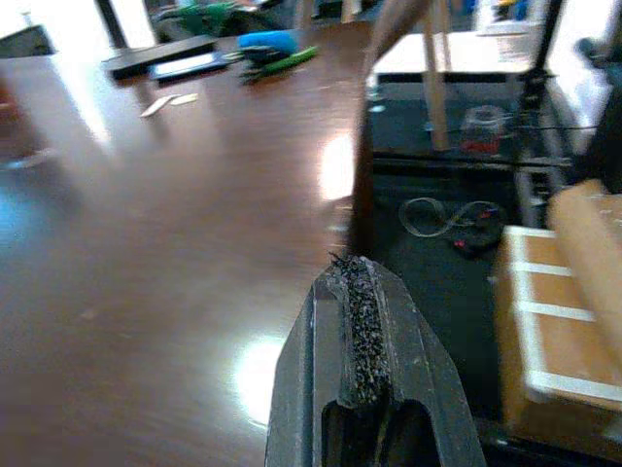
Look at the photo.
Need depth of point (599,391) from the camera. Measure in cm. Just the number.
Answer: 58
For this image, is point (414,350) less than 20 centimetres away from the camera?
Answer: yes
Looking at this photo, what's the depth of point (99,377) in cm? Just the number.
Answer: 20
